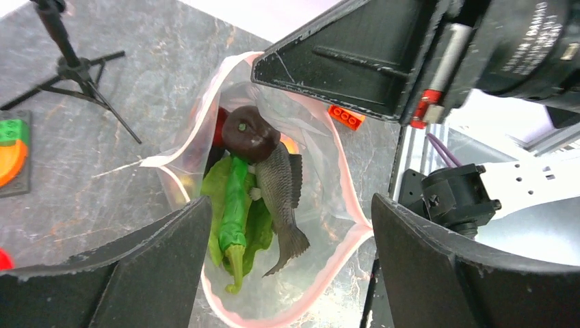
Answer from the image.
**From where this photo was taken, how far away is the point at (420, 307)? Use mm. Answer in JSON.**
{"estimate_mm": 92}

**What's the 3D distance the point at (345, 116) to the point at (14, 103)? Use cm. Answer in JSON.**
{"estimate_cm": 49.9}

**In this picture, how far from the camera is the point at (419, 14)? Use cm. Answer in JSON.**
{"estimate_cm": 13.8}

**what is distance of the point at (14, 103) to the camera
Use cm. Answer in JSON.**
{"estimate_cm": 40.8}

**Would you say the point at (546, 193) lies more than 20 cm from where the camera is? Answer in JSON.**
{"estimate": true}

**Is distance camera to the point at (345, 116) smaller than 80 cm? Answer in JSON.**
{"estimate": true}

